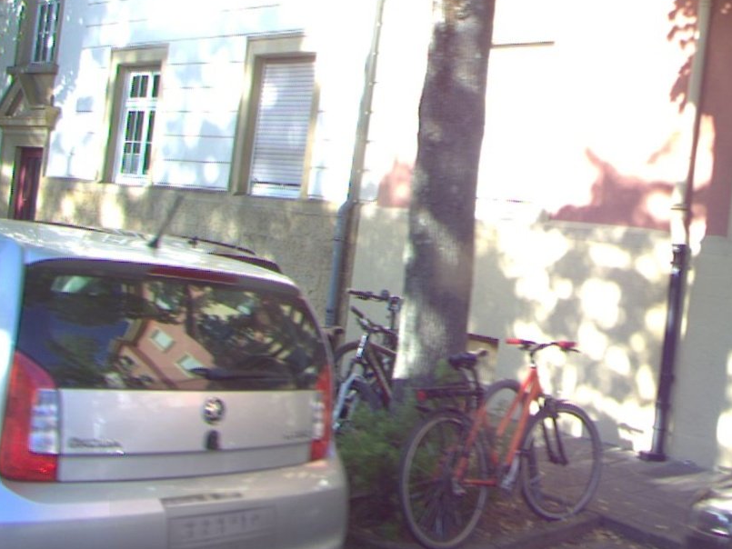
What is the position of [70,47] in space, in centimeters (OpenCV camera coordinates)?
(-457, -349, 1574)

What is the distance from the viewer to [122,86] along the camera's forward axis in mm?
14690

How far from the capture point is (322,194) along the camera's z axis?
10.9 m

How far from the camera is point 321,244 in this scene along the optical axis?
10.7 metres

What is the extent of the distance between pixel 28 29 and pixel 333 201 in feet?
28.5

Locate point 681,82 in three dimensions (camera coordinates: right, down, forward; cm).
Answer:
(272, -162, 747)

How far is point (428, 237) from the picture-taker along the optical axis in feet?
17.9

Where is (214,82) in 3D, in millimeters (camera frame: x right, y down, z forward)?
(-1933, -2463, 12670)

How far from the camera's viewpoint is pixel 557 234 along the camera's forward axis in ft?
27.2

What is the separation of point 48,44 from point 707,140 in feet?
41.4

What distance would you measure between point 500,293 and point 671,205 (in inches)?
79.2

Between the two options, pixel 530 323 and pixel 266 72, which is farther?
pixel 266 72

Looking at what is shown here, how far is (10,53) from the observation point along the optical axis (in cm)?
1726

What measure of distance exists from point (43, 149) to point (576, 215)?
10.8 metres

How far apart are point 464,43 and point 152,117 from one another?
9700 millimetres

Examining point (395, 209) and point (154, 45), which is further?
point (154, 45)

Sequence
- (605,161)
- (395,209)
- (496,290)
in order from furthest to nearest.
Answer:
1. (395,209)
2. (496,290)
3. (605,161)

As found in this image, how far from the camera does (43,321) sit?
311cm

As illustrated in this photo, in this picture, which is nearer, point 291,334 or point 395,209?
point 291,334

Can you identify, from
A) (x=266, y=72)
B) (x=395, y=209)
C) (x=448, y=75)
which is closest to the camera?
(x=448, y=75)

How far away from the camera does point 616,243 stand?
7795 millimetres

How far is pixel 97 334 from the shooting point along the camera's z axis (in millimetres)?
3103

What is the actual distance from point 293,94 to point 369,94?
5.55 ft
